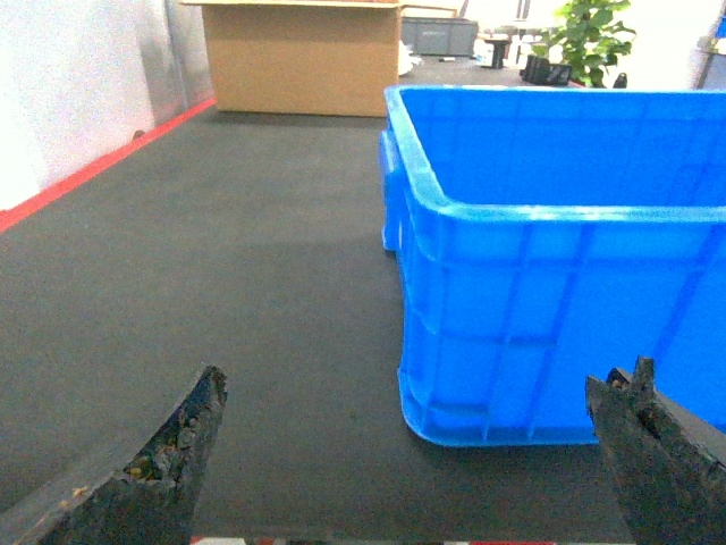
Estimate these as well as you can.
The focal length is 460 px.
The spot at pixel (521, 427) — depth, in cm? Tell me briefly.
The depth of the spot at pixel (521, 427) is 29.6 cm.
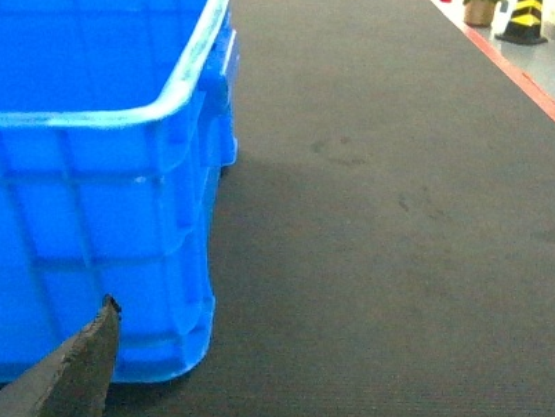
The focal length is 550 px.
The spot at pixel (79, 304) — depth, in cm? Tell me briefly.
The depth of the spot at pixel (79, 304) is 29.1 cm.
